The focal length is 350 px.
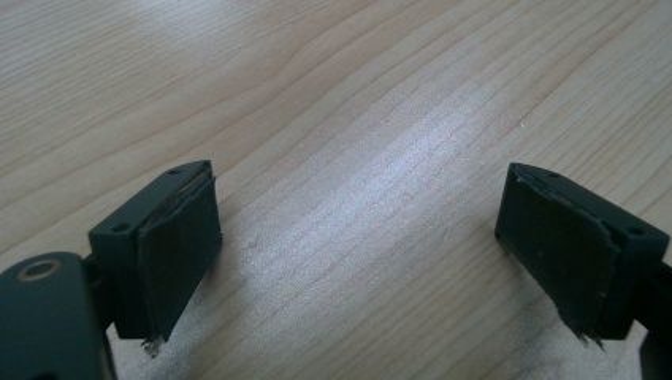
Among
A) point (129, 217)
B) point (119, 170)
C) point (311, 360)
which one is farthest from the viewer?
point (119, 170)

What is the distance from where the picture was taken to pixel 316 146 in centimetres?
11.5

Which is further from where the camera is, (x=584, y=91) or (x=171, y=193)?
(x=584, y=91)

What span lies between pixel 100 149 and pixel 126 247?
7.0cm

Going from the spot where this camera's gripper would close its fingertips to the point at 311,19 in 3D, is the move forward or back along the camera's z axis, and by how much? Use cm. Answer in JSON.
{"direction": "forward", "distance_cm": 2.7}

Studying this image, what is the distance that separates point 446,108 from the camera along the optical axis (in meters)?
0.122

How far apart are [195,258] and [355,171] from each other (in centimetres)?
5.5

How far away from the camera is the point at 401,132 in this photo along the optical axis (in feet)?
0.386

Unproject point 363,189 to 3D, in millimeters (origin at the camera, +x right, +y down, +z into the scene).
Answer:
(9, 0, 109)

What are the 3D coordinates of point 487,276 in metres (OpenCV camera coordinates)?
(0.043, 0.025, 0.098)

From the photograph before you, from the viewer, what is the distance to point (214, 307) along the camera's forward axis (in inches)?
3.67

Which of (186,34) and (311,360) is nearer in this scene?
(311,360)

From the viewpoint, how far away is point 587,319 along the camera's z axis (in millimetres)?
68

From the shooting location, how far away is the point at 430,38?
0.136m

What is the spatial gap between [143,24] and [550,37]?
0.536 feet

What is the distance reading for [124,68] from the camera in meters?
0.126

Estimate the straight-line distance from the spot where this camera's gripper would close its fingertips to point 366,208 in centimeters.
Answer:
0.7

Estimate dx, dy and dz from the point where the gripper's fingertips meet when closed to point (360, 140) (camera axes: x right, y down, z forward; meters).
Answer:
(-0.002, -0.019, 0.004)

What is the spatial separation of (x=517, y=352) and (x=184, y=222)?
0.090 m

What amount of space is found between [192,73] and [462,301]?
0.119 m

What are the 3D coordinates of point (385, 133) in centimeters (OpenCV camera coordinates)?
(1.7, -1.9, 11.7)

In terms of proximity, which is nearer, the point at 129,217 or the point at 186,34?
the point at 129,217

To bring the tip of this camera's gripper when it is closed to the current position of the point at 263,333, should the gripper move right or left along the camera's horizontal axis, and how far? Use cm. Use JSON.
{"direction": "left", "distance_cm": 2.9}

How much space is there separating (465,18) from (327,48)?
0.059m

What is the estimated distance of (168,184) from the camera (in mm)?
76

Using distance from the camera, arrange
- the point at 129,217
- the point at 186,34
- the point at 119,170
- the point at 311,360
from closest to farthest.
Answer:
the point at 129,217, the point at 311,360, the point at 119,170, the point at 186,34

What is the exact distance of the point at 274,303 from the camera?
9.4cm
